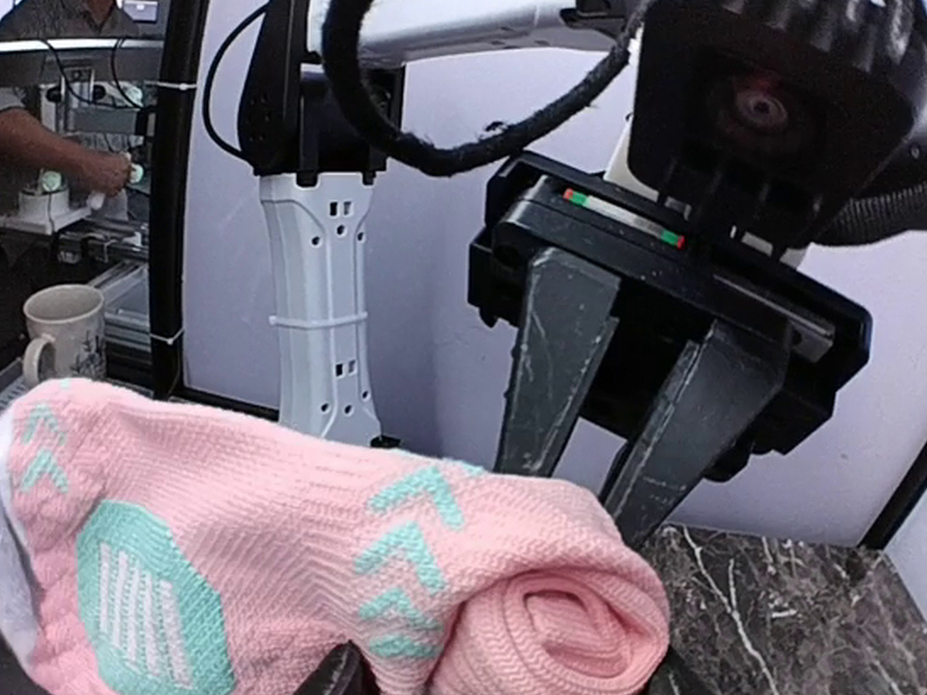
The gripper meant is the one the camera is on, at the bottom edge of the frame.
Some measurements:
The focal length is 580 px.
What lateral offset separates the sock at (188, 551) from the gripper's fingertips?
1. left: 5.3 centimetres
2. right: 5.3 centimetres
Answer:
1
